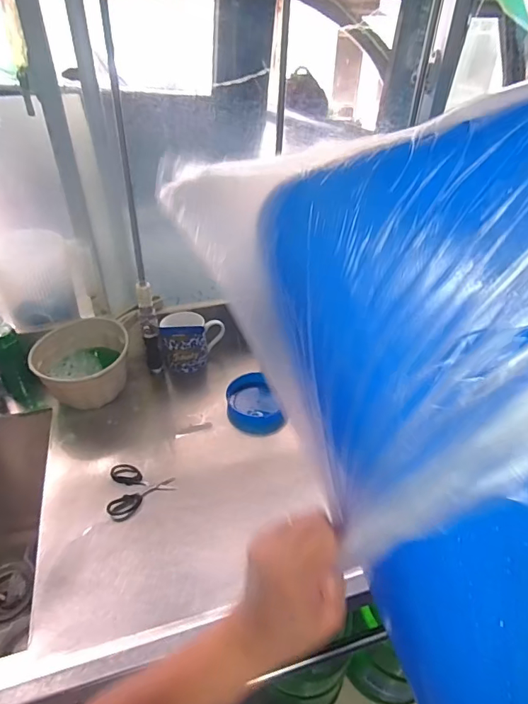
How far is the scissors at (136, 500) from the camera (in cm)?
70.2
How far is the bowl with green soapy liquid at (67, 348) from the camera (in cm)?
82.1
